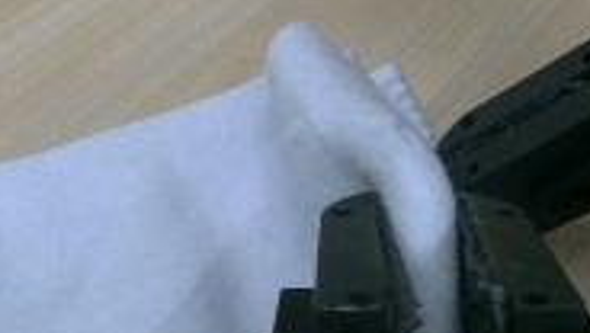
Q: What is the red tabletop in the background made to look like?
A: It's light tan, with a wood-grain look.
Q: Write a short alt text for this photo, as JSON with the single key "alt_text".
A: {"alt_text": "A dark gripper pinching a fold of white fabric over a pale wood-grain surface"}
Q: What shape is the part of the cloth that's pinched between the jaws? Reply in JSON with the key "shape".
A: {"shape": "a long, rounded fold, like a bent tube"}
Q: Tell me: the spot at pixel <453, 116> or the point seen at <81, 299>, which is nearer the camera?
A: Pretty sure it's the point seen at <81, 299>.
Q: depth from camera for the spot at pixel <296, 190>
A: Roughly 11.2 centimeters from the viewpoint.
